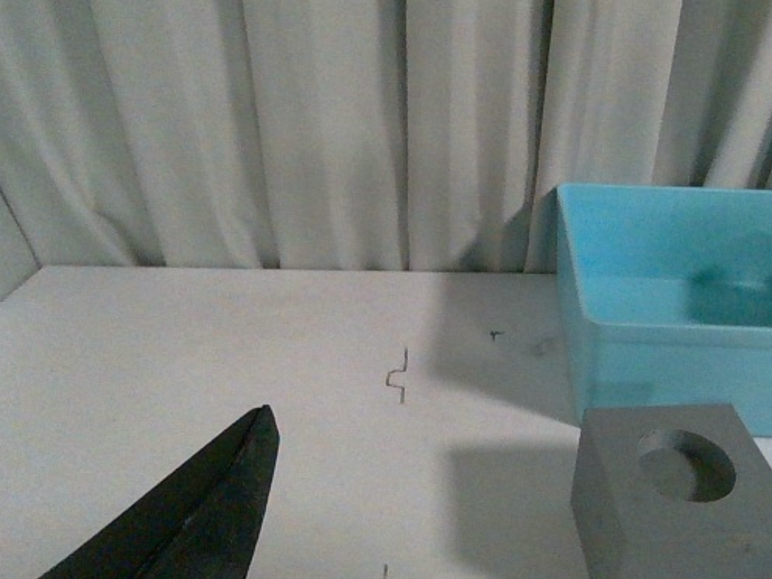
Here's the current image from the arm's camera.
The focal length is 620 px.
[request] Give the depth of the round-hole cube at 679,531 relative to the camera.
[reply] Around 29.2 centimeters
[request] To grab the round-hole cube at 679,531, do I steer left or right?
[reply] Right
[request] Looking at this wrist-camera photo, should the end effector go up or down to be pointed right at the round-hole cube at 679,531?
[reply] Down
